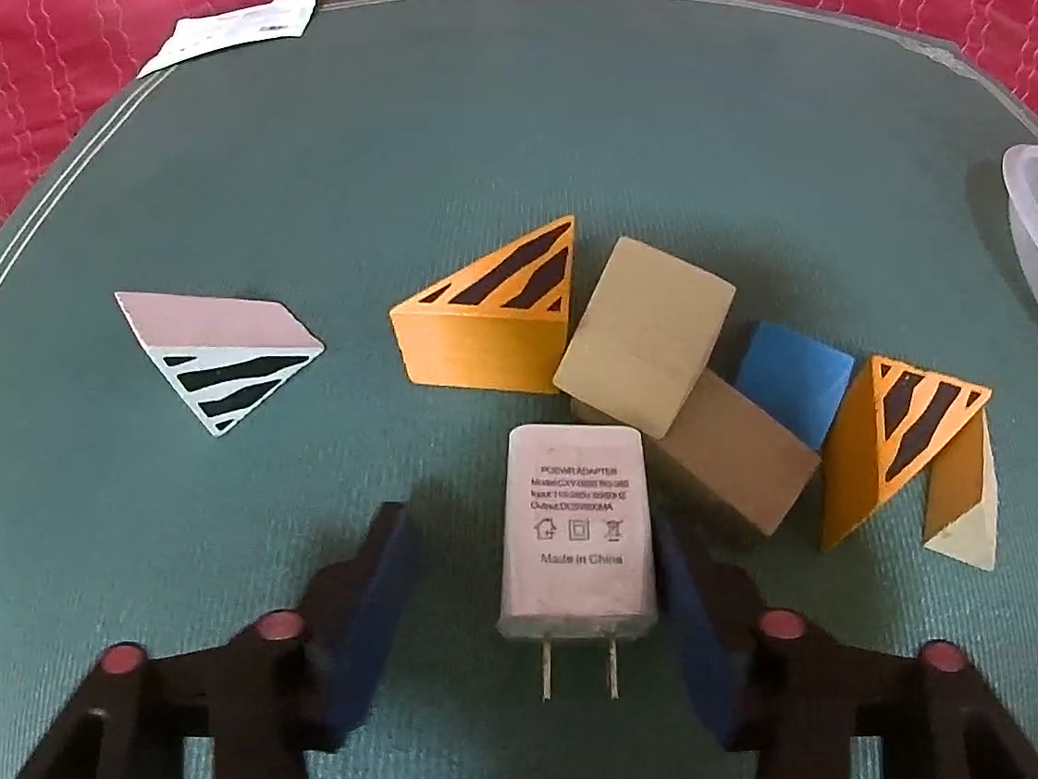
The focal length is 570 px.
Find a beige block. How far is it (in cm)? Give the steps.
Position in the image: (642, 344)
Edge pixels: (585, 310), (705, 366)
Apparent size = √((705 - 585)² + (366 - 310)²) = 132 px
Real size ≈ 3.0 cm
Depth = focal length × real size / apparent size = 570 × 3.0 / 132 = 13.0 cm
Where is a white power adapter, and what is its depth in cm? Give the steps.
Position in the image: (575, 562)
Edge pixels: (503, 562), (652, 562)
Apparent size = 652 - 503 = 149 px
Real size ≈ 2.8 cm
Depth = focal length × real size / apparent size = 570 × 2.8 / 149 = 10.7 cm
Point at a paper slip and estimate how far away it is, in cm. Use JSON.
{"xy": [282, 18], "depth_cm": 35.4}
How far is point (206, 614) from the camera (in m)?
0.11
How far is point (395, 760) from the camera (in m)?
0.10
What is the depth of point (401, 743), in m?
0.10
